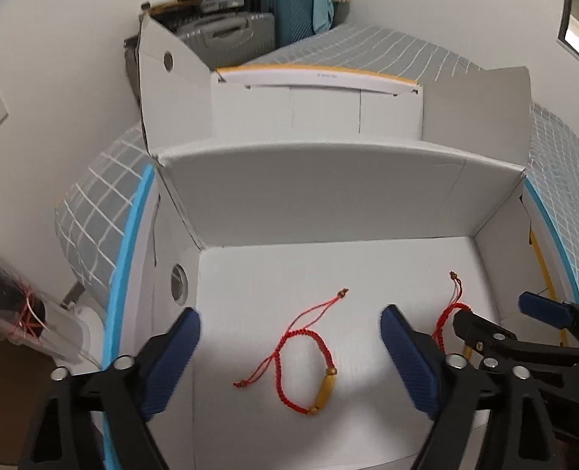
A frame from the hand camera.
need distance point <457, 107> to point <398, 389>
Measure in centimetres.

35.2 centimetres.

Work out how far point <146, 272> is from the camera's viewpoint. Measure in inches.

5.3 inches.

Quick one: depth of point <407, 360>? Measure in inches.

3.0 inches.

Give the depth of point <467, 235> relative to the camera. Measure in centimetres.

26.3 centimetres.

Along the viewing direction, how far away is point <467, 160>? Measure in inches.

6.6 inches.

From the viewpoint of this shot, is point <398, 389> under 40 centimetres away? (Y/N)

Y.

